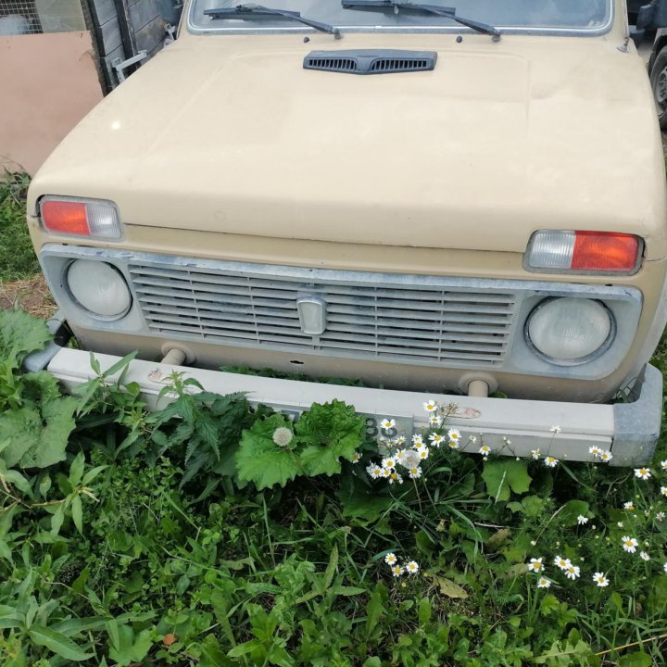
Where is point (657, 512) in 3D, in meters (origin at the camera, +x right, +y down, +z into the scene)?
(1.06, 0.59, 2.21)

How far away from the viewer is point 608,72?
2.49 meters

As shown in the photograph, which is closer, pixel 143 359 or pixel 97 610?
pixel 97 610

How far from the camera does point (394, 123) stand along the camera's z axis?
2178 mm

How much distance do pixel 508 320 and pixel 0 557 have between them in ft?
5.99

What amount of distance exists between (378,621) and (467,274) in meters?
1.10

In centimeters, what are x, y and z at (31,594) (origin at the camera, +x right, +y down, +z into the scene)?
(-94, 81, 208)

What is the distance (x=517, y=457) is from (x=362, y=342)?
2.04 feet

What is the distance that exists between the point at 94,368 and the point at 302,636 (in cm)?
111

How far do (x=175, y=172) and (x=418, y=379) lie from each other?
1039 mm

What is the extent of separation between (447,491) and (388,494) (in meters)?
0.21

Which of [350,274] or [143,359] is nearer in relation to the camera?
[350,274]

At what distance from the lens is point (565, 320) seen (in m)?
2.02

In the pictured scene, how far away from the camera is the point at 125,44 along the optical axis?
16.7 feet

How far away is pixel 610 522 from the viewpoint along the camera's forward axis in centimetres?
229

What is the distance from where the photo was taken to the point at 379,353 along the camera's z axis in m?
2.20

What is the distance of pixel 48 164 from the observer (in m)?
2.22

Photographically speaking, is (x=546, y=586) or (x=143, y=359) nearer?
(x=546, y=586)

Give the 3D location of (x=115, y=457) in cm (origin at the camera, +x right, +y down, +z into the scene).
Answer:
(-81, 46, 250)

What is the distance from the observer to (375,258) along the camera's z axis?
1.99m

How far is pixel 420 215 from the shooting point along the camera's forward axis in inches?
75.0
